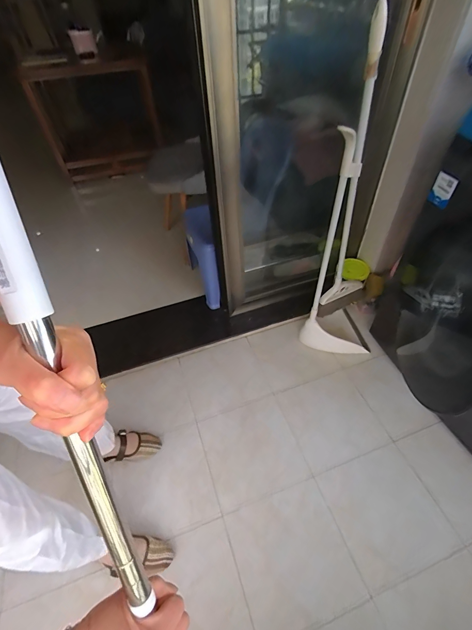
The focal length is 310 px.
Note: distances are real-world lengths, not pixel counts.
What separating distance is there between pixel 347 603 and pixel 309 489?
25.9 cm

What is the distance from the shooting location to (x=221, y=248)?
110.2 cm

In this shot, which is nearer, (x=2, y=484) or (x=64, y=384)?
(x=64, y=384)

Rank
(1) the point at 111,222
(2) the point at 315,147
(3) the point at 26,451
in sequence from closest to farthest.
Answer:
1. (3) the point at 26,451
2. (2) the point at 315,147
3. (1) the point at 111,222

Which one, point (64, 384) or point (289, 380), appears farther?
point (289, 380)

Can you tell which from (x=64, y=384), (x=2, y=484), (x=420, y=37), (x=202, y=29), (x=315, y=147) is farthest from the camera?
(x=315, y=147)

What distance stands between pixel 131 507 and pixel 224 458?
30.5cm

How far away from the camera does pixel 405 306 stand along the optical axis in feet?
4.036

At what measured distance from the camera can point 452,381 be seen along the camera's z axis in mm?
800

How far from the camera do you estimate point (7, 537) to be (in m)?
0.489

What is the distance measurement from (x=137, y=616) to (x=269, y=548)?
67.2 cm

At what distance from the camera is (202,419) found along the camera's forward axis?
3.600 feet

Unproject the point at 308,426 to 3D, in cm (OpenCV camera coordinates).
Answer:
(25.0, 38.2, 106.7)

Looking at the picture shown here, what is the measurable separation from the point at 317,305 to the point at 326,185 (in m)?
0.437

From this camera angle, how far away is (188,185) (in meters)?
1.323

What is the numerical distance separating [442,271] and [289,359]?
606 millimetres

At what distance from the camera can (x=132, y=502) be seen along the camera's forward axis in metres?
0.947

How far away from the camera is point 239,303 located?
1.296 metres

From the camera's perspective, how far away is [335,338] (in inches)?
47.53

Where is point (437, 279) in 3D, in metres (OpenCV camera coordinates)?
(0.672, -0.119, 1.031)

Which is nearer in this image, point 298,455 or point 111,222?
point 298,455

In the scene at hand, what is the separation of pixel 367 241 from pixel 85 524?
1.484m

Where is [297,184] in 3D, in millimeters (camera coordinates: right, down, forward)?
(247, -528, 1248)
